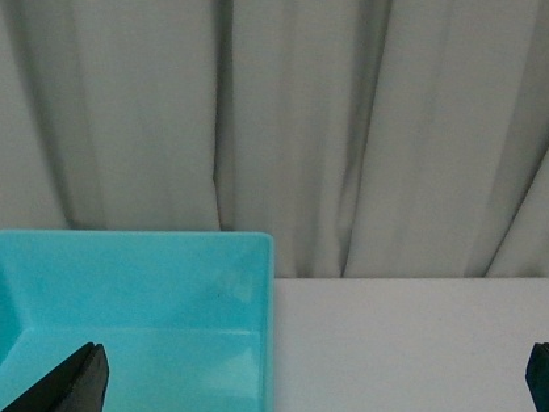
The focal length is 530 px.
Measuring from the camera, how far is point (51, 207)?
0.48 meters

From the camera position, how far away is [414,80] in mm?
424

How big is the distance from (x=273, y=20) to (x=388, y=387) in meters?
0.30

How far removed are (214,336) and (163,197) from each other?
0.14m

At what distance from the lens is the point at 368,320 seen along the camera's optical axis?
492 millimetres

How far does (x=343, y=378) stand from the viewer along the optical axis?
0.43 m

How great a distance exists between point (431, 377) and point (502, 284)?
6.74 inches

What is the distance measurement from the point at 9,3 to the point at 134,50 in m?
0.10

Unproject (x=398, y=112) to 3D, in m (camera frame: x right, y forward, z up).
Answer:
(0.102, 0.440, 0.077)

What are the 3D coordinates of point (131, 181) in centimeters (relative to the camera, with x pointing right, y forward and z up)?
(-12.9, 47.4, 2.2)

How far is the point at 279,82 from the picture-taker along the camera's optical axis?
42.4 cm

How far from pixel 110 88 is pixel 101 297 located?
0.589 ft

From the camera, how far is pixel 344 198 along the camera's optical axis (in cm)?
50.2

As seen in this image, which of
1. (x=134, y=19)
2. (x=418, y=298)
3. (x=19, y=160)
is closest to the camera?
(x=134, y=19)

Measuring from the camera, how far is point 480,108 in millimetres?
443

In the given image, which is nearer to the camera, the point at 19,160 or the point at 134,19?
the point at 134,19

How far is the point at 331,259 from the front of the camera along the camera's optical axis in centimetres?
54.0

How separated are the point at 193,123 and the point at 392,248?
0.771 feet

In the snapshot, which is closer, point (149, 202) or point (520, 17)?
point (520, 17)

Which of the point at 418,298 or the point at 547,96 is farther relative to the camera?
the point at 418,298

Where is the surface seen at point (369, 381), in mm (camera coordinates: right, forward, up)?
(78, 425, -144)

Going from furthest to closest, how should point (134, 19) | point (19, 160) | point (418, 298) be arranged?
point (418, 298) → point (19, 160) → point (134, 19)

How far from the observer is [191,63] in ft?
1.36
